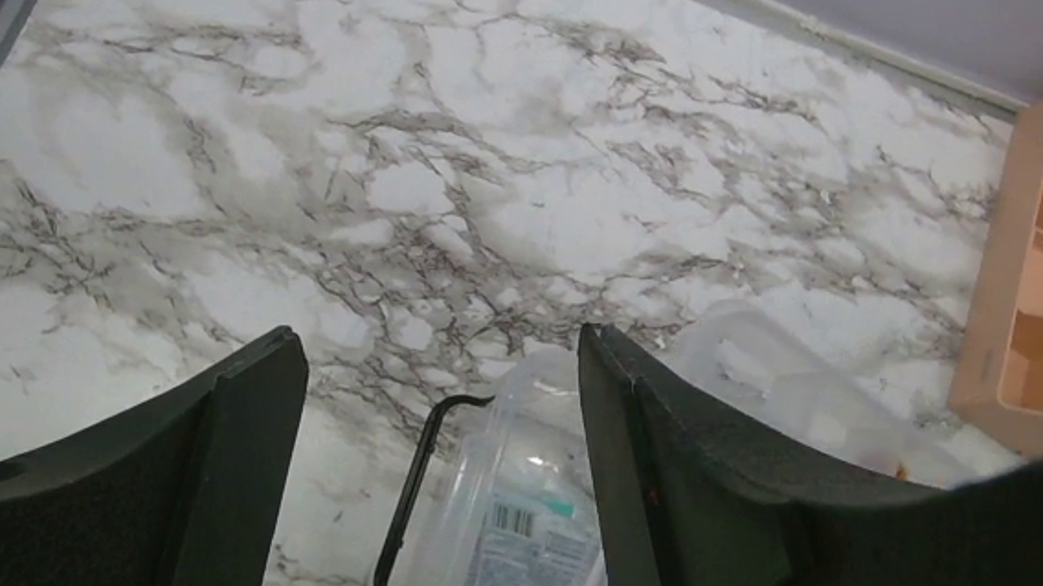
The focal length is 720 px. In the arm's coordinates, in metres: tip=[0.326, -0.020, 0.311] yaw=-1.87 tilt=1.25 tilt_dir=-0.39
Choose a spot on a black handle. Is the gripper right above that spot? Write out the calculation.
Black handle: at (392, 544)
Spot straight below the gripper: (327, 458)
Error right in the picture ≈ 0.035 m
Error up in the picture ≈ -0.047 m
Picture right, in the arm's axes = (cos(yaw), sin(yaw)) = (cos(-1.87), sin(-1.87)) = (-0.295, -0.956)
Picture up, in the arm's axes = (-sin(yaw), cos(yaw)) = (0.956, -0.295)
Move = error right × picture right + error up × picture up = 0.035 × (-0.295, -0.956) + (-0.047) × (0.956, -0.295) = (-0.055, -0.020) m
New position = tip + move = (0.326, -0.020) + (-0.055, -0.020) = (0.271, -0.040) m
Length of the move = √((-0.055)² + (-0.020)²) = 0.059 m
Lined up (within 0.02 m)? 0.059 ≥ 0.02, so no
